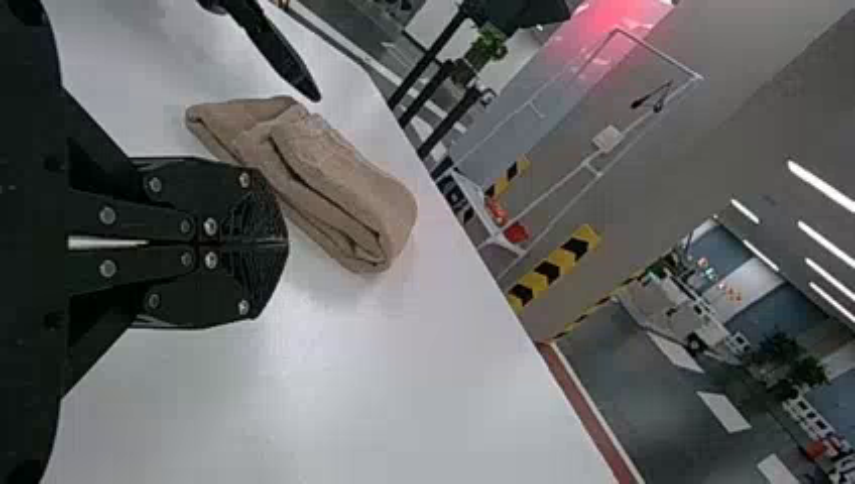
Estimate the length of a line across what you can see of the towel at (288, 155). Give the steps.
True size ≈ 20.8 cm
Endpoints: (225, 103), (402, 250)
Size in pixels = sqrt((402 - 225)^2 + (250 - 103)^2) = 230 px
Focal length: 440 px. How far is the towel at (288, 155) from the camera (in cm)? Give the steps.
Depth = focal length * true size / size in pixels = 440 * 20.8 / 230 = 39.8 cm
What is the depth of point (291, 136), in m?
0.382
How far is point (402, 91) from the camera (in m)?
2.288
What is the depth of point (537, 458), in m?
0.402
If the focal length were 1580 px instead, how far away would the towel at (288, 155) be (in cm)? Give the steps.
Depth = focal length * true size / size in pixels = 1580 * 20.8 / 230 = 142.9 cm
